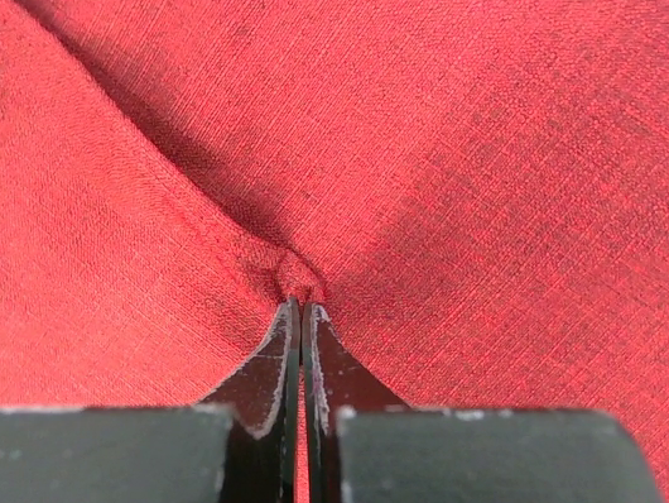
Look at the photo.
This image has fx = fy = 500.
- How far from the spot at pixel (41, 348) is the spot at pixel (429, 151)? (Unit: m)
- My estimate is 0.141 meters.
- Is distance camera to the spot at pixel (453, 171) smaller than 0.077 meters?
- no
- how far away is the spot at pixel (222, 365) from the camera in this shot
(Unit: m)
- Around 0.156 meters.
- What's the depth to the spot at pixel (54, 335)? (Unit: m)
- Roughly 0.159 meters from the viewpoint.
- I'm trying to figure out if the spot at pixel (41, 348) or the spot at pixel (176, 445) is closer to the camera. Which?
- It's the spot at pixel (176, 445).
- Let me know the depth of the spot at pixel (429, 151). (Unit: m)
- I'd say 0.143 meters.
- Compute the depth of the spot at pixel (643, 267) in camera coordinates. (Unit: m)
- The spot at pixel (643, 267) sits about 0.145 meters away.
